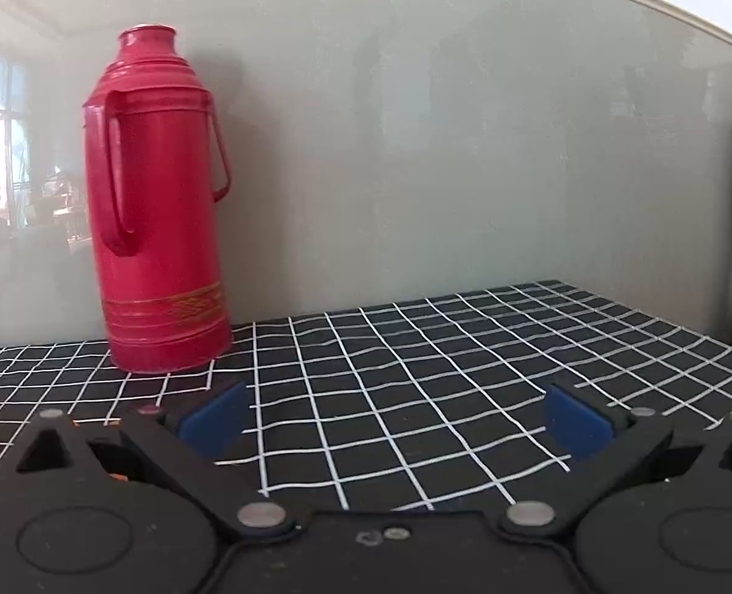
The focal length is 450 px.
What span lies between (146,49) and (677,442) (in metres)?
0.501

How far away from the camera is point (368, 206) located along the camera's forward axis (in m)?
0.594

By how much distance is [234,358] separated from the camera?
0.459 meters

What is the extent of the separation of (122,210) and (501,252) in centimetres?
51.5

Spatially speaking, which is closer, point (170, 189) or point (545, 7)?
point (170, 189)

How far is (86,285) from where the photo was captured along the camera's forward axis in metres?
0.519

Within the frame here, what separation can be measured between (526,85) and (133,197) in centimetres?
56.3

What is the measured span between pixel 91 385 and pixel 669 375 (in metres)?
0.553

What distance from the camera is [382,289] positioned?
624 millimetres

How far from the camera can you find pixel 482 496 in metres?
0.244

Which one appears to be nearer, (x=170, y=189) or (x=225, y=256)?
(x=170, y=189)

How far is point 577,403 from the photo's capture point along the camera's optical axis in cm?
10.3

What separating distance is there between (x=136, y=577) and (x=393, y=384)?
0.357 metres

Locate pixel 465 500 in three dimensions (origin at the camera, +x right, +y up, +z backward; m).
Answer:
(0.056, -0.119, -0.243)

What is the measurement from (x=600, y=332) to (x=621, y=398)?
154mm

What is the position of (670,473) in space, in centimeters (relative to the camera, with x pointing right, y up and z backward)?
(6.0, -3.6, -7.1)

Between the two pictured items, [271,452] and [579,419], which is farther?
[271,452]

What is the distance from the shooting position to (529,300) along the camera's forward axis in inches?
23.11

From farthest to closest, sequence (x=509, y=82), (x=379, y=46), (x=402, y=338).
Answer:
(x=509, y=82)
(x=379, y=46)
(x=402, y=338)

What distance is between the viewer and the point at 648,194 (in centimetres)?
71.5

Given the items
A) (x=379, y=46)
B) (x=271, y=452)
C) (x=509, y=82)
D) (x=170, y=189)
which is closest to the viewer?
(x=271, y=452)

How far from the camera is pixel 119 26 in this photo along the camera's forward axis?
45.1cm

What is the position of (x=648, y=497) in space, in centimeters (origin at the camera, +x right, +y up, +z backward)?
(4.1, -3.1, -5.3)
